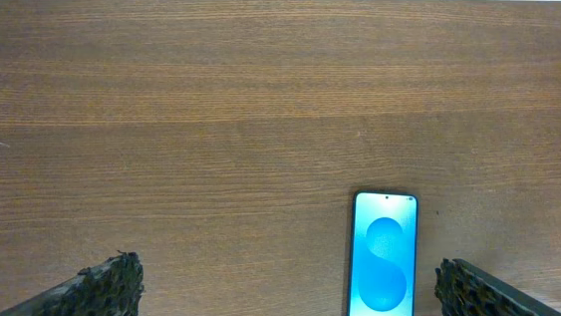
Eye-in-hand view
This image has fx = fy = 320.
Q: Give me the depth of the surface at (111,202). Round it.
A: 35cm
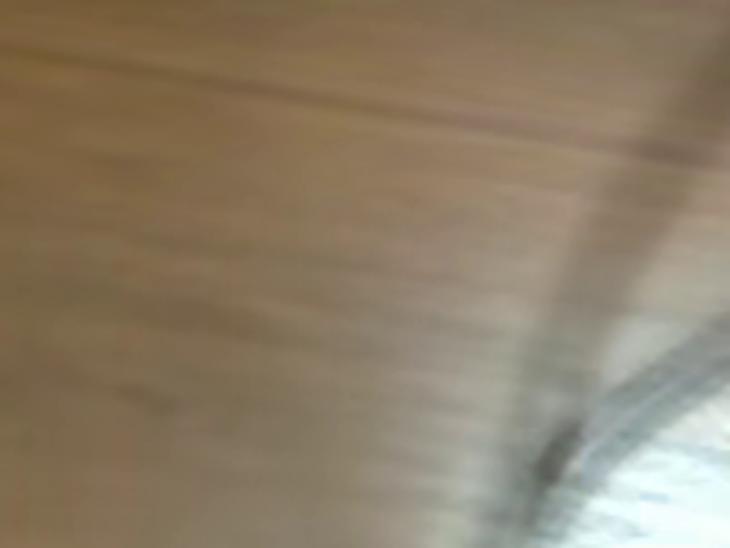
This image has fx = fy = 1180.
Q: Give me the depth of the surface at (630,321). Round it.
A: 21cm
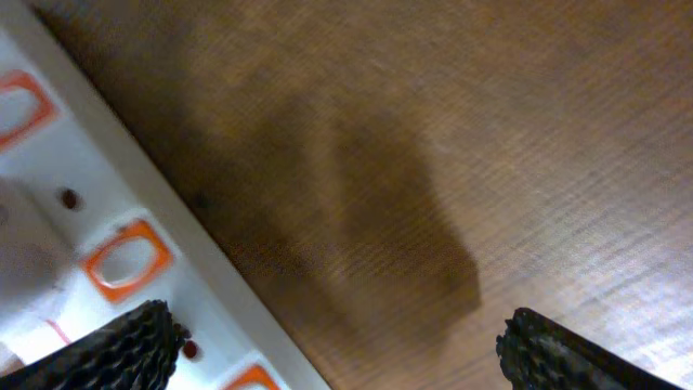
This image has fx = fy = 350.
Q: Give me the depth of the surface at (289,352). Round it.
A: 11cm
